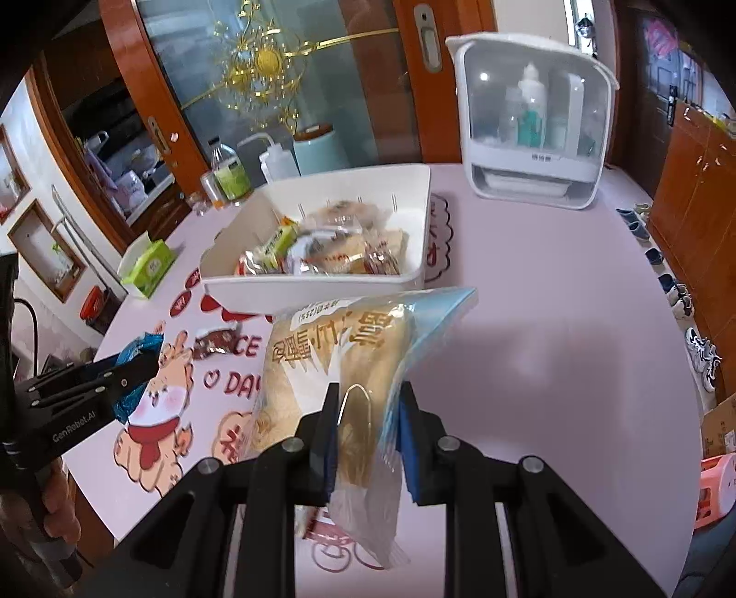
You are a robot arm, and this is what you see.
viewer distance to the bin near x=313, y=290: 0.296 m
est. distance the bin near x=313, y=290 to point x=168, y=260: 0.502 m
deeper object, point x=151, y=307 vs point x=189, y=226: Point x=189, y=226
distance camera to point x=394, y=368: 0.112 m
point x=189, y=226–point x=151, y=307 distance: 0.305 m
farthest of point x=393, y=123 and point x=525, y=342: Point x=393, y=123
